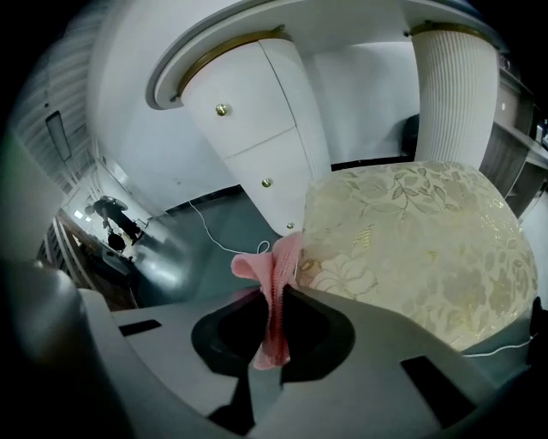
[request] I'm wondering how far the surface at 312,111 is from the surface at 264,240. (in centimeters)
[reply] 66.0 centimetres
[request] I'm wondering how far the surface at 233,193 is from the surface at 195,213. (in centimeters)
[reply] 57.6 centimetres
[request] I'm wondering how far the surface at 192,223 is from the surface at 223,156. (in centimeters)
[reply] 124.3 centimetres
